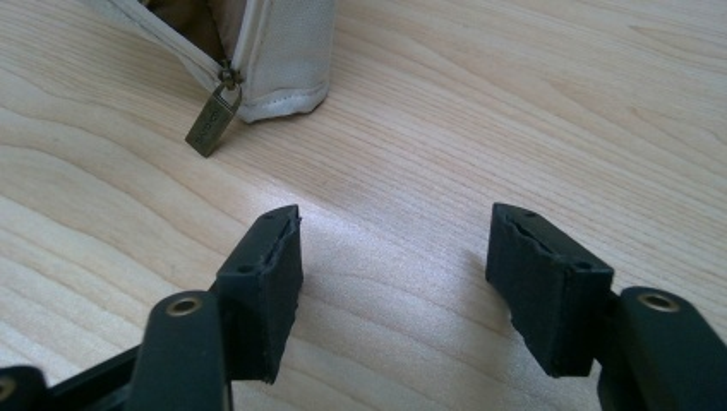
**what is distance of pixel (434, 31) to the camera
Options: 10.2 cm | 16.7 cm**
16.7 cm

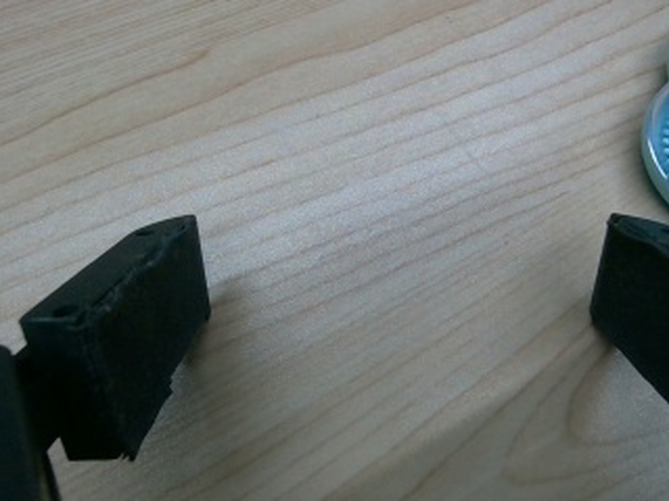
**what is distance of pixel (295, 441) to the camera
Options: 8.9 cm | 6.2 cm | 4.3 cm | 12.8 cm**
8.9 cm

